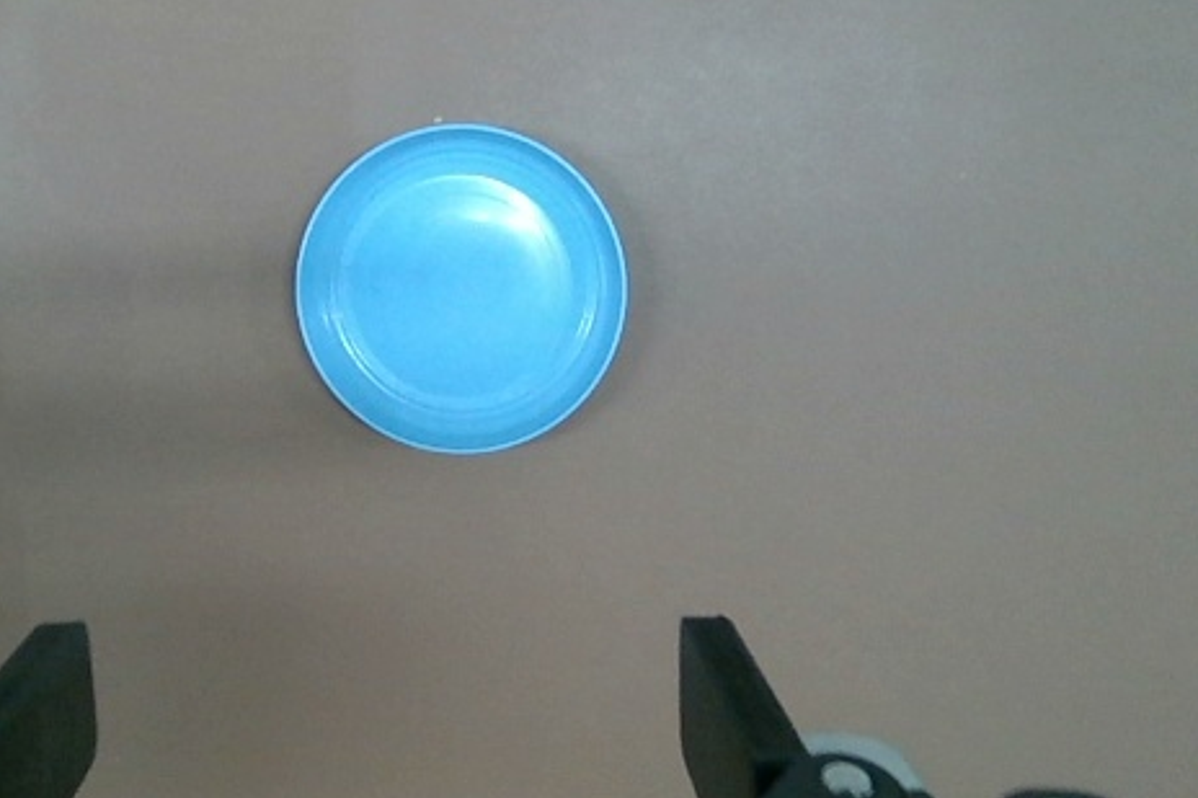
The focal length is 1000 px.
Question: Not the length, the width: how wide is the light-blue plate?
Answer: Approximately 0.197 m.

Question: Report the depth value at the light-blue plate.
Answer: Approximately 0.609 m.

